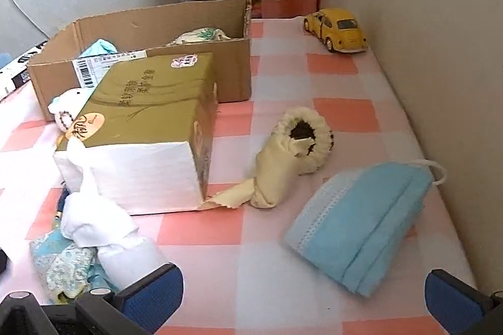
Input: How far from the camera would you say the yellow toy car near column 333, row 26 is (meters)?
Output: 0.433 m
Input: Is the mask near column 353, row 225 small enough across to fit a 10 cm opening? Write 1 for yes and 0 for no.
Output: 1
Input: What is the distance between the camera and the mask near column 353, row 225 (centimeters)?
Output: 20.2 cm
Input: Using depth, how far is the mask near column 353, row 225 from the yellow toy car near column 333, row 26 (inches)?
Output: 12.3 in
